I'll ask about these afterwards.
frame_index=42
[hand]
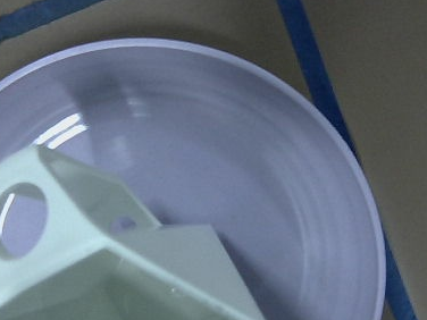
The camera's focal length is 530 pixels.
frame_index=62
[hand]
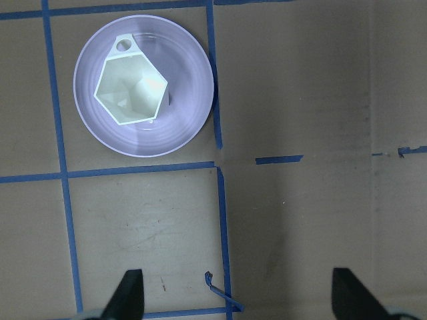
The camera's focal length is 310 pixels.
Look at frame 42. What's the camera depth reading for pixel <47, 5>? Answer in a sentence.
Its depth is about 8.9 inches.
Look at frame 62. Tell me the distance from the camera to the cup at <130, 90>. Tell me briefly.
About 17.6 inches.
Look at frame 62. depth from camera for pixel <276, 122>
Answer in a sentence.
Its depth is about 18.7 inches.
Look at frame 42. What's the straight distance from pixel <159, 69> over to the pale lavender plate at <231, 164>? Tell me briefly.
Somewhere around 2.0 inches.
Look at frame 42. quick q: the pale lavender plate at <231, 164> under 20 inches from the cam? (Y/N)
Y
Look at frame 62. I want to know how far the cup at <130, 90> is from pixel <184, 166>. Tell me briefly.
About 5.4 inches, straight-line.
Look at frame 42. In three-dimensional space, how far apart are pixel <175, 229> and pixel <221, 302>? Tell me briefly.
Around 2.2 inches, point to point.
